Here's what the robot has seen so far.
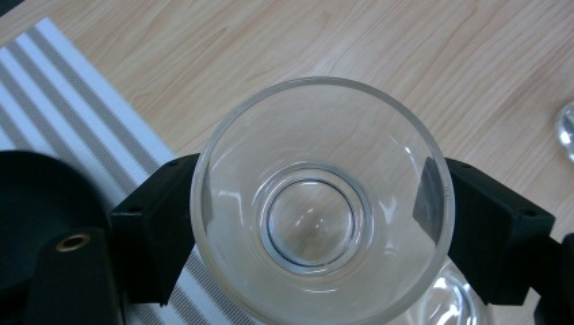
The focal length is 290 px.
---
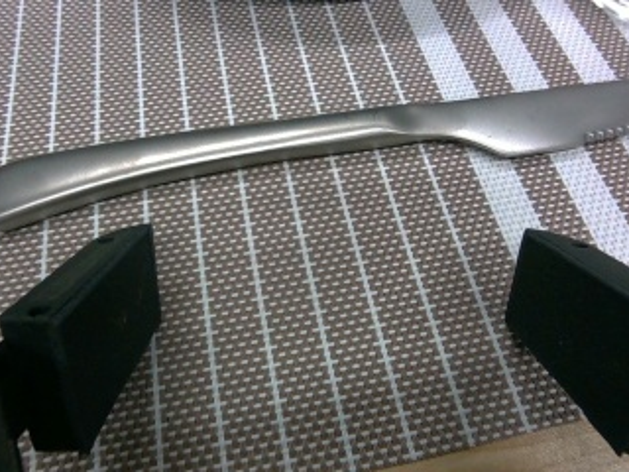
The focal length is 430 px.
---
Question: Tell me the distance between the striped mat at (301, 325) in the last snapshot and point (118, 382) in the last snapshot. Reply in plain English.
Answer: The striped mat at (301, 325) in the last snapshot and point (118, 382) in the last snapshot are 4.2cm apart.

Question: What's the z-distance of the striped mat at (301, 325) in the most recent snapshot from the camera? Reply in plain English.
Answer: The striped mat at (301, 325) in the most recent snapshot sits 10.0cm from the camera.

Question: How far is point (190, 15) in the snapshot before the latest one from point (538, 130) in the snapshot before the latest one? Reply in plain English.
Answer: Going straight from point (190, 15) in the snapshot before the latest one to point (538, 130) in the snapshot before the latest one covers 31.1cm.

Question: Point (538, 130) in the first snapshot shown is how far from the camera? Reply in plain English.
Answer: The scene depth at point (538, 130) in the first snapshot shown is 21.9cm.

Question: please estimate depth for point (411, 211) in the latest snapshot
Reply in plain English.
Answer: From the lens, point (411, 211) in the latest snapshot is about 11.4cm away.

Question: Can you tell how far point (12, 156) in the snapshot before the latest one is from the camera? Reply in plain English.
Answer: The estimated depth of point (12, 156) in the snapshot before the latest one from the camera is 21.9cm.

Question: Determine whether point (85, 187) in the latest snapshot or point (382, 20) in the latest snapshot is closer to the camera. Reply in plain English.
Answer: Comparing point (85, 187) in the latest snapshot and point (382, 20) in the latest snapshot, the smaller distance from the camera belongs to point (85, 187) in the latest snapshot.

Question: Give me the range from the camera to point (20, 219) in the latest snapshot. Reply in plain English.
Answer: The photo places point (20, 219) in the latest snapshot at a depth of 10.4cm.

